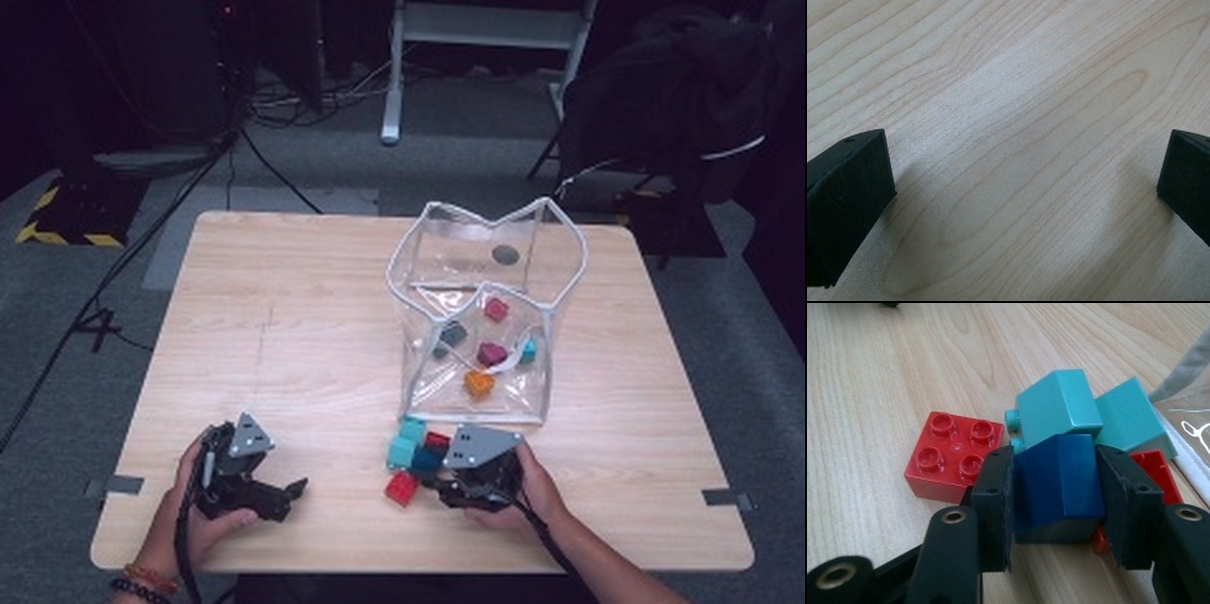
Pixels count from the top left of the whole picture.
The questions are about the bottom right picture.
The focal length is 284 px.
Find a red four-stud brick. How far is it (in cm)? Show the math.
Position in the image: (953, 454)
Opposite edges: (934, 497), (969, 419)
Size in pixels = √((969 − 934)² + (497 − 419)²) = 85 px
Real size ≈ 3.4 cm
Distance = focal length × real size / size in pixels = 284 × 3.4 / 85 = 11.4 cm
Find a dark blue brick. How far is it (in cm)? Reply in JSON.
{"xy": [1056, 481], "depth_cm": 8.4}
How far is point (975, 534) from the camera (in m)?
0.061
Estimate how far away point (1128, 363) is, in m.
0.179
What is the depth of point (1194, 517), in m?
0.067
